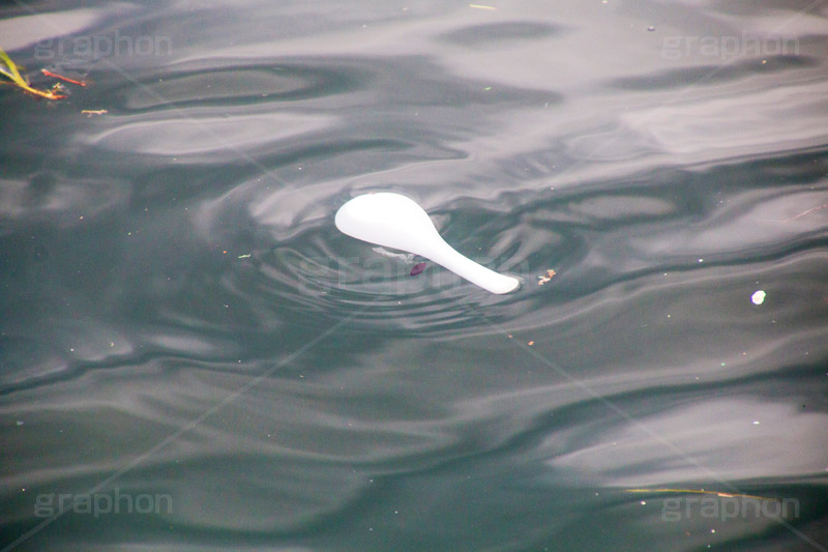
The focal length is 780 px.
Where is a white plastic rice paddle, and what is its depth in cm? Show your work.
Pixel: (413, 235)
Endpoints: (345, 204), (514, 289)
Size in pixels = √((514 - 345)² + (289 - 204)²) = 189 px
Physical size ≈ 18.0 cm
Distance = focal length · physical size / size in pixels = 780 · 18.0 / 189 = 74.3 cm
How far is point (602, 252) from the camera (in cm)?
74.9
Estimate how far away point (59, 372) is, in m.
0.680
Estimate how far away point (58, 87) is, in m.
0.890
